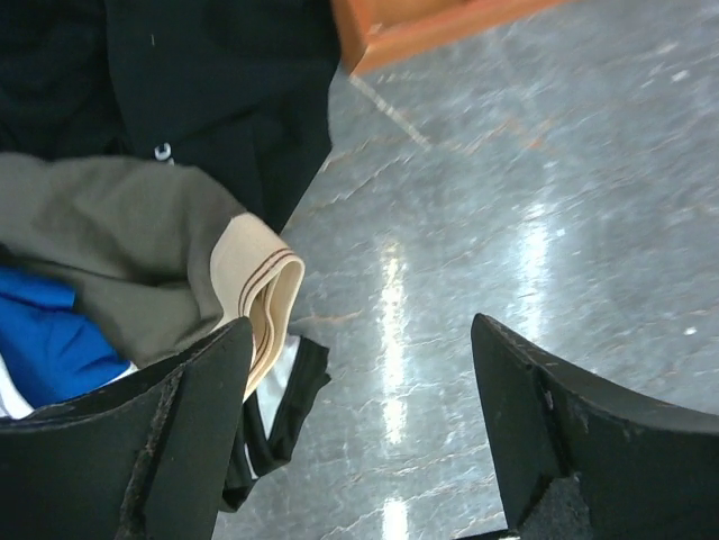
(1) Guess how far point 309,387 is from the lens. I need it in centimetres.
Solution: Around 25.9 centimetres.
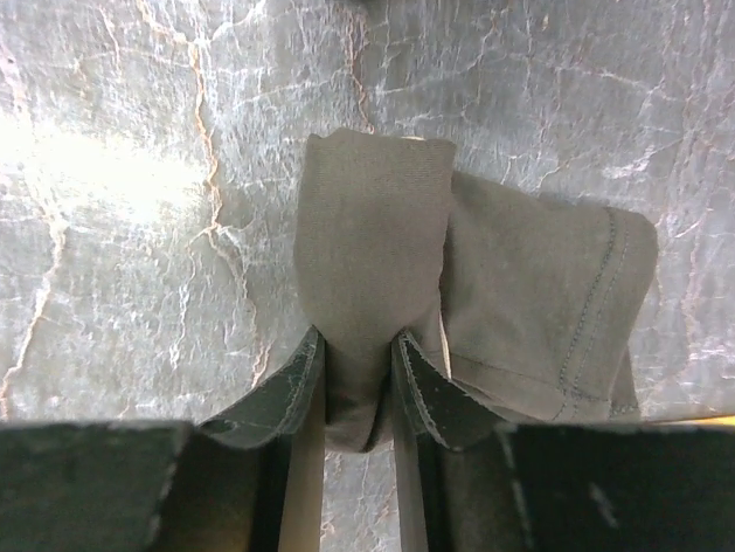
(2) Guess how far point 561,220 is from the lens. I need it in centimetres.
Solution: Around 16.4 centimetres.
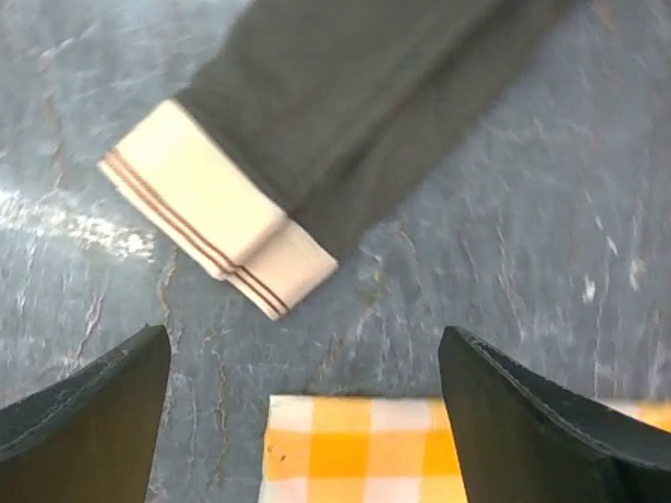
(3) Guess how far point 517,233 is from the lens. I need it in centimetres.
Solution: Around 26.4 centimetres.
